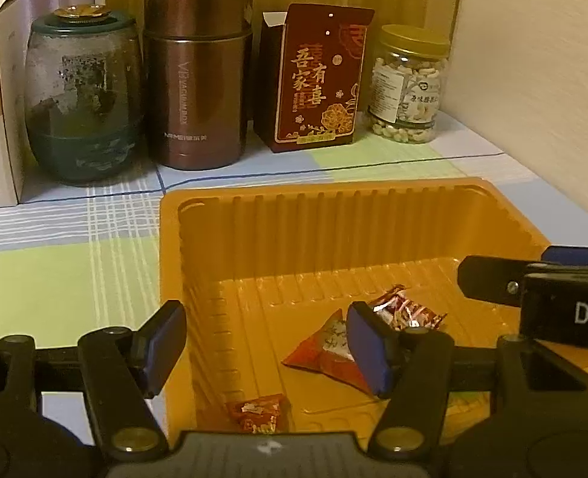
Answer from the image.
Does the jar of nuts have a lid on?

Yes, it does.

What's the depth to the brown flask near (198, 72)?

40.2 cm

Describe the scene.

A black gripper is over an orange plastic tray holding a few small wrapped snacks. Behind the tray, a dark glass container, a brown flask, a red box with Chinese writing and a clear jar with a gold lid stand on a checked tablecloth.

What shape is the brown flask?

It is an upright cylinder.

Depth to the red triangular packet near (322, 350), please.

25.7 cm

